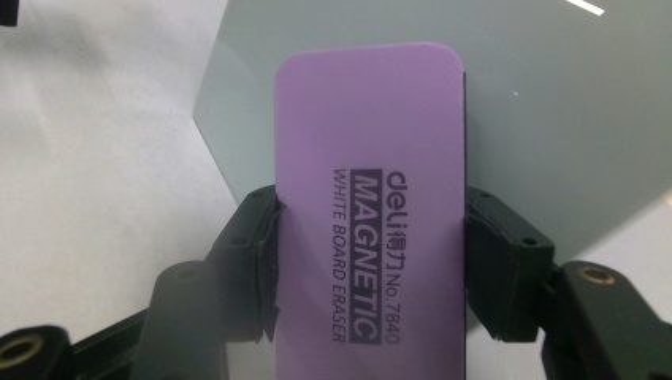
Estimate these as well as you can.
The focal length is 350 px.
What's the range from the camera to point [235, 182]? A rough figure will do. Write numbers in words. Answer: twenty-one centimetres
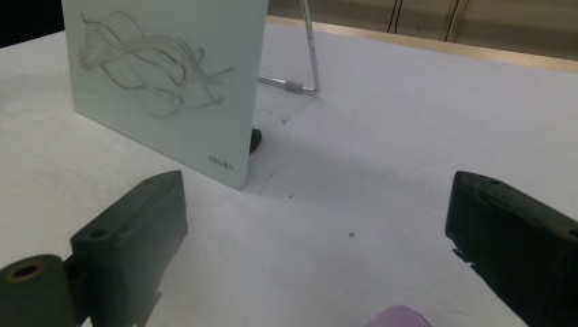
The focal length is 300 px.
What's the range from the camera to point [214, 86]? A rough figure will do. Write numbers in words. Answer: nineteen centimetres
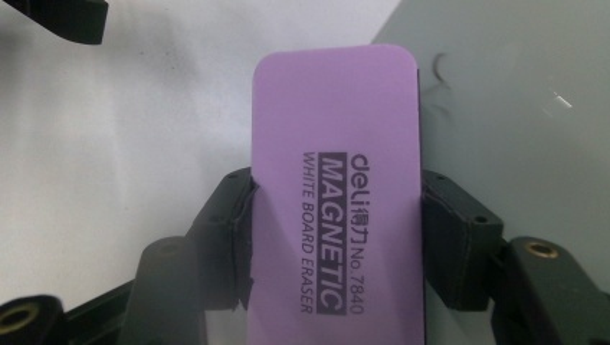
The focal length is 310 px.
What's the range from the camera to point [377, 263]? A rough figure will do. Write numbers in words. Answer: seven centimetres
